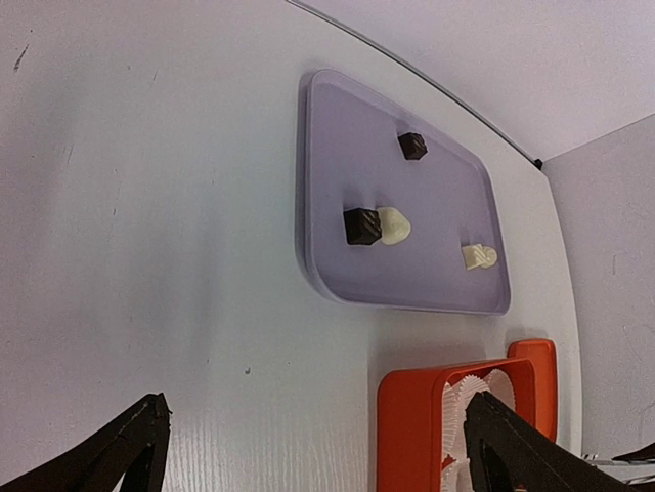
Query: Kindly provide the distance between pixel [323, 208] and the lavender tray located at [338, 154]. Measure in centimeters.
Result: Around 5.8 centimeters
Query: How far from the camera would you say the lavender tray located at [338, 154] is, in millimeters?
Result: Around 294 millimeters
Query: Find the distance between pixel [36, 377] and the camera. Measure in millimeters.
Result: Around 128 millimeters
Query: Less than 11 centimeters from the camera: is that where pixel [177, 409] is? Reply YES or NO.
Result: NO
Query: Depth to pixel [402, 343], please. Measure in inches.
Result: Around 11.0 inches
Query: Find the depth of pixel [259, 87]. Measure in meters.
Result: Around 0.267 meters
